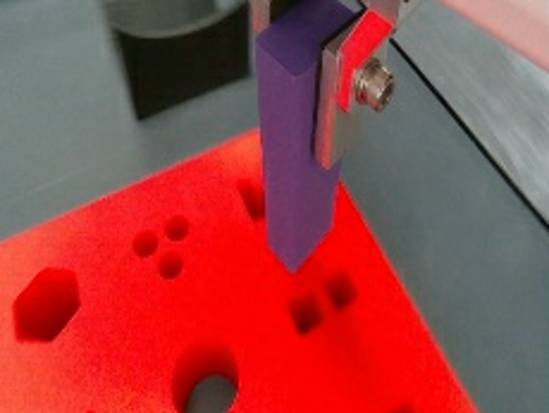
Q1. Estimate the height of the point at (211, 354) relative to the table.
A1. 3.4 cm

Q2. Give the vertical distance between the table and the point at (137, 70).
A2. 4.1 cm

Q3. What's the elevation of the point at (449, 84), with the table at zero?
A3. 1.5 cm

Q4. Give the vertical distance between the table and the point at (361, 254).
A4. 5.0 cm

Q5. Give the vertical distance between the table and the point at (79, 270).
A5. 5.0 cm

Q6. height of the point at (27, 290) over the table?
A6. 4.8 cm

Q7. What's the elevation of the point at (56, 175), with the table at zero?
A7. 0.0 cm

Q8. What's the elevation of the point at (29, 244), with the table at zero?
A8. 5.0 cm

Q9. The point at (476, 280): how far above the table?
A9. 0.0 cm

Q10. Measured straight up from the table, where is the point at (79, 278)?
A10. 5.0 cm

